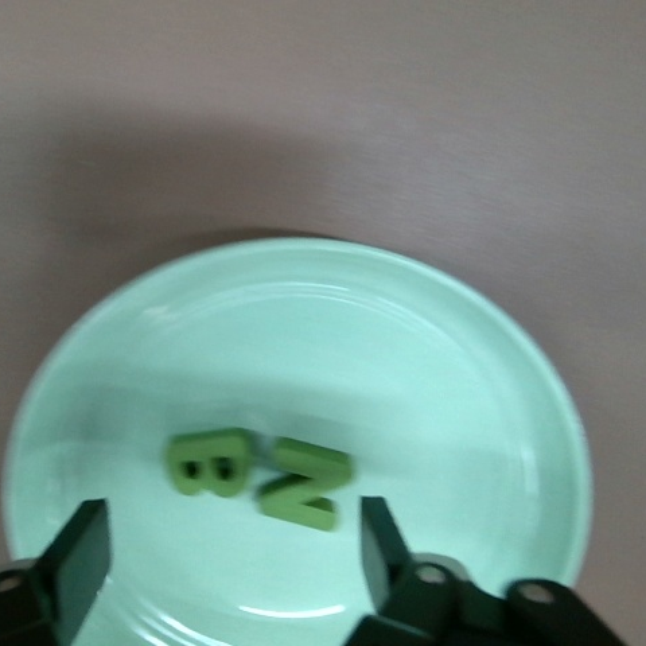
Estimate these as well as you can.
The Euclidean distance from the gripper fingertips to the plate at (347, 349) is 67 millimetres.
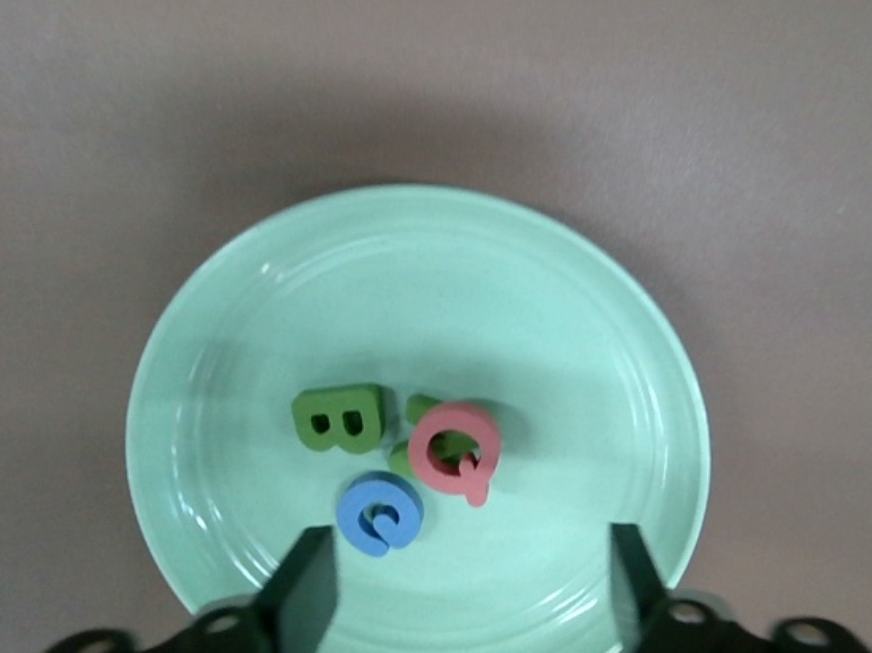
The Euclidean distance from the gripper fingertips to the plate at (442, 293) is 87 millimetres.
